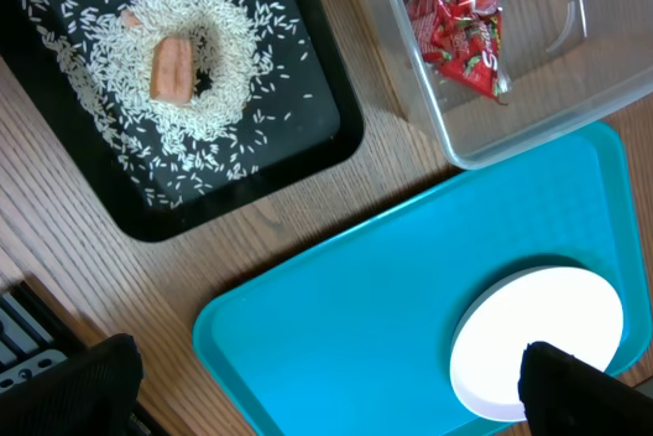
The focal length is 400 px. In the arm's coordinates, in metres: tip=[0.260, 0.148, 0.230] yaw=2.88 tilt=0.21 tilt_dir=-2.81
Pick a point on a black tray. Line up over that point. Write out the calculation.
Black tray: at (303, 155)
Going straight down, the gripper lands at: (279, 157)
Gap right in the picture ~ 0.018 m
Gap up in the picture ~ 0.001 m
Picture right, in the arm's axes = (cos(yaw), sin(yaw)) = (cos(2.88), sin(2.88)) = (-0.966, 0.259)
Picture up, in the arm's axes = (-sin(yaw), cos(yaw)) = (-0.259, -0.966)
Move = gap right * picture right + gap up * picture up = 0.018 * (-0.966, 0.259) + 0.001 * (-0.259, -0.966) = (-0.018, 0.004) m
New position = tip + move = (0.260, 0.148) + (-0.018, 0.004) = (0.242, 0.152) m
Length of the move = sqrt((-0.018)**2 + 0.004**2) = 0.018 m
Lined up already (within 0.02 m)? 0.018 < 0.02, so yes
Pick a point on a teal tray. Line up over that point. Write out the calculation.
Teal tray: at (323, 341)
Going straight down, the gripper lands at: (279, 157)
Gap right in the picture ~ 0.035 m
Gap up in the picture ~ -0.178 m
Picture right, in the arm's axes = (cos(yaw), sin(yaw)) = (cos(2.88), sin(2.88)) = (-0.966, 0.259)
Picture up, in the arm's axes = (-sin(yaw), cos(yaw)) = (-0.259, -0.966)
Move = gap right * picture right + gap up * picture up = 0.035 * (-0.966, 0.259) + (-0.178) * (-0.259, -0.966) = (0.012, 0.181) m
New position = tip + move = (0.260, 0.148) + (0.012, 0.181) = (0.272, 0.329) m
Length of the move = sqrt(0.012**2 + 0.181**2) = 0.181 m
Lined up already (within 0.02 m)? 0.181 >= 0.02, so no
